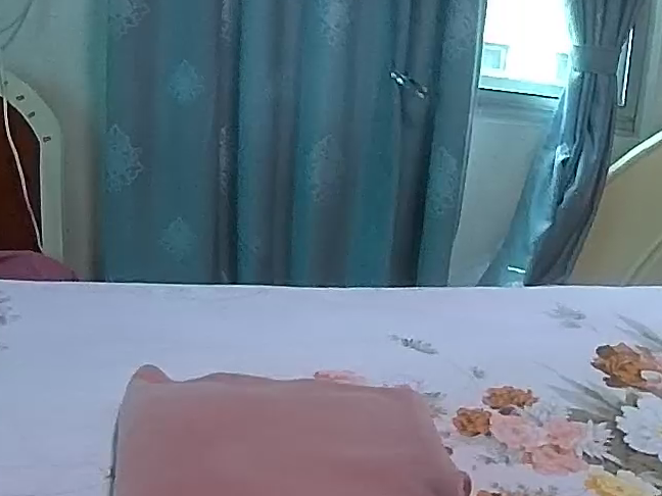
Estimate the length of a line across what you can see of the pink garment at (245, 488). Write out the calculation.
Physical size ≈ 25.6 cm
Edges: (111, 485), (468, 494)
Apparent size = √((468 - 111)² + (494 - 485)²) = 357 px
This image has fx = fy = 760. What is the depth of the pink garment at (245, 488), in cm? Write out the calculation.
Depth = focal length · physical size / apparent size = 760 · 25.6 / 357 = 54.5 cm
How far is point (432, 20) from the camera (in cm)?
156.2
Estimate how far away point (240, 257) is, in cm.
176.1
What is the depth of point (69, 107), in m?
1.64
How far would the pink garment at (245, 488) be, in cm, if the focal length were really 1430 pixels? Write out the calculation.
Depth = focal length · physical size / apparent size = 1430 · 25.6 / 357 = 102.5 cm
